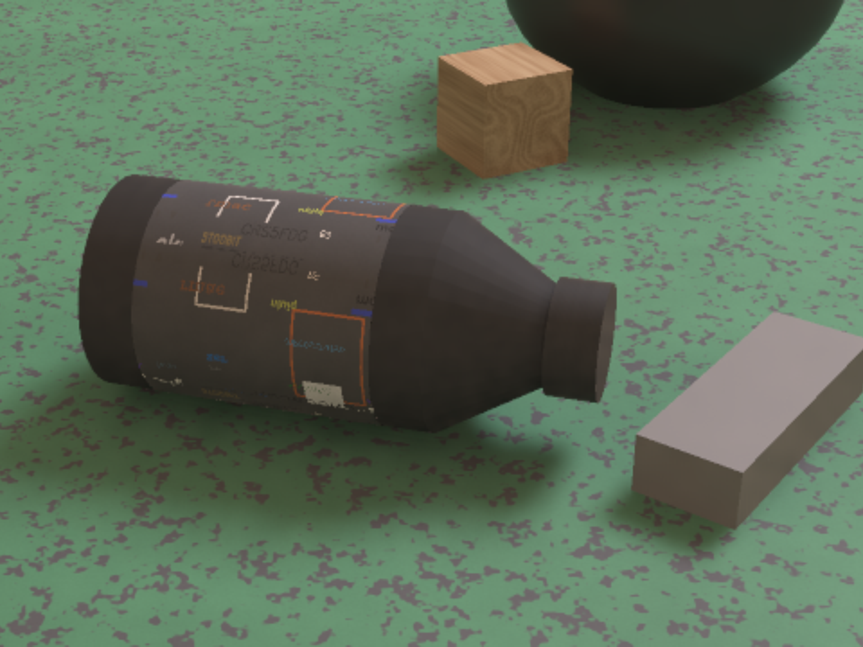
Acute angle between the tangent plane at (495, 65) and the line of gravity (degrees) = 90°
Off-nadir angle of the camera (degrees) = 62°
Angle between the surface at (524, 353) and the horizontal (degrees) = 82°
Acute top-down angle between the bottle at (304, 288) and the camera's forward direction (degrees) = 75°
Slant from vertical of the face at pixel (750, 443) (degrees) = 90°
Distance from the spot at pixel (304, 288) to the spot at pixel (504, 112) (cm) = 19 cm
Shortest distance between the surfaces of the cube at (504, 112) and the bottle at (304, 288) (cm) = 13 cm
